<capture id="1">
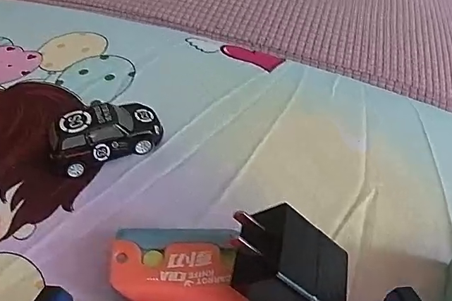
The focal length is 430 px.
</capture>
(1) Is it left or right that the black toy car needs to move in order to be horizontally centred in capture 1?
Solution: right
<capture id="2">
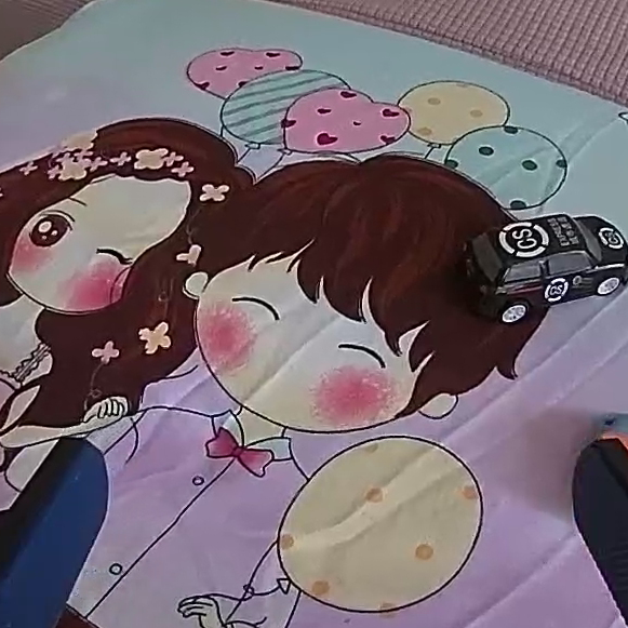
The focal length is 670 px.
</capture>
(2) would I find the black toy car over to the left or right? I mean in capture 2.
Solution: right
